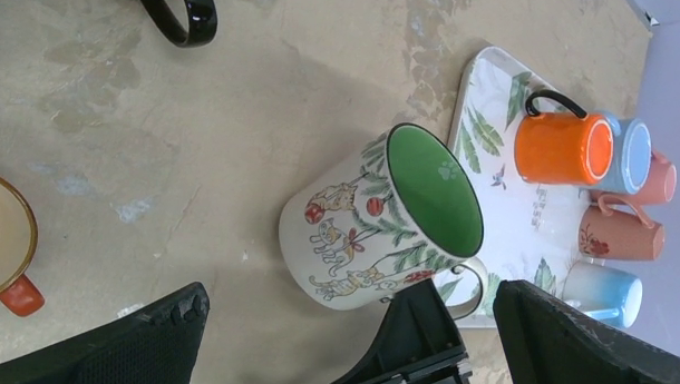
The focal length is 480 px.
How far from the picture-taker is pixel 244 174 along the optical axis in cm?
36.0

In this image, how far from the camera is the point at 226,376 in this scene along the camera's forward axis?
1.208 feet

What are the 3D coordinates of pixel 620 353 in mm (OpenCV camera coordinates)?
(52, 30, 83)

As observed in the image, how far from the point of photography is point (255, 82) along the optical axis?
1.173 ft

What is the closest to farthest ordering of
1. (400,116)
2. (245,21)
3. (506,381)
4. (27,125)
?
(27,125) < (245,21) < (400,116) < (506,381)

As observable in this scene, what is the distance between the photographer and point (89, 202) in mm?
300

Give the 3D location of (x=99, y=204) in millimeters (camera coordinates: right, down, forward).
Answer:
(-144, 8, 304)

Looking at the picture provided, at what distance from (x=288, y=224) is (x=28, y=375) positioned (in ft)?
0.878

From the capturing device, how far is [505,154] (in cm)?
55.5

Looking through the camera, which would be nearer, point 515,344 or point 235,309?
point 515,344

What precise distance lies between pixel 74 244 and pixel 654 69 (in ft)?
3.120

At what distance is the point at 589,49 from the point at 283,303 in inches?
22.81

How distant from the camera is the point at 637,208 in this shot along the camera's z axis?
2.164ft

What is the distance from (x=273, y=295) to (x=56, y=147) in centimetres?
18.1

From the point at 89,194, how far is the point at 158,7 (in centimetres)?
11.8

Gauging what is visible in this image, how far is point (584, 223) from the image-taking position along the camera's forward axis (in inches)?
27.53

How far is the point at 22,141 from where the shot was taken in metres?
0.277

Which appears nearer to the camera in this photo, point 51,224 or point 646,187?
point 51,224

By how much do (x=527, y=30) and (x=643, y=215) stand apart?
0.327 metres

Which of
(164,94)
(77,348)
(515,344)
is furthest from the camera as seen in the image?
(164,94)

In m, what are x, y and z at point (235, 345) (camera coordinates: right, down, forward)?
(-0.079, 0.118, 0.370)

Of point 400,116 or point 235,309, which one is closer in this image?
point 235,309

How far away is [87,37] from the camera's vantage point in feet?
0.953
